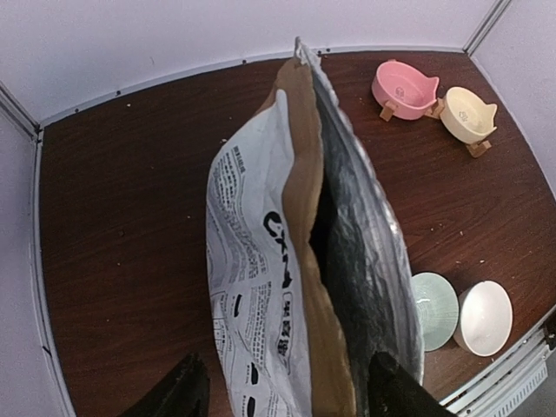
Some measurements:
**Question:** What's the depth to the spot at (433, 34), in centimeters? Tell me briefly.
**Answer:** The spot at (433, 34) is at a depth of 61.7 centimeters.

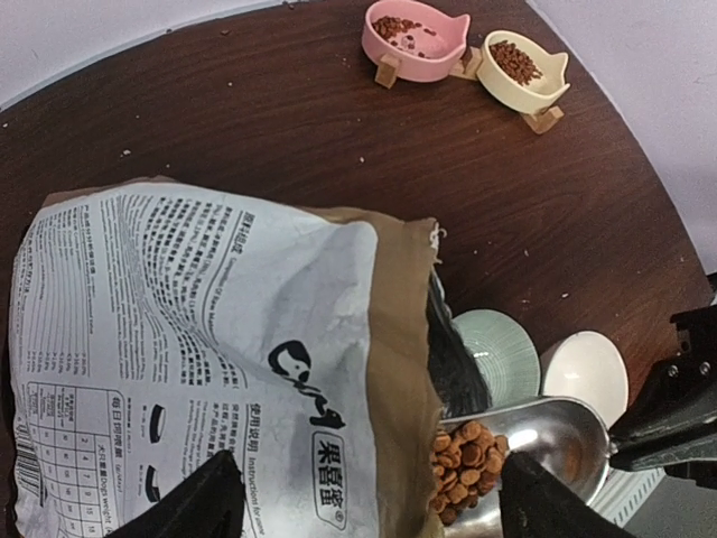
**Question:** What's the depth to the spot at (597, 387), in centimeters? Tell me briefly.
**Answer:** The spot at (597, 387) is at a depth of 33.2 centimeters.

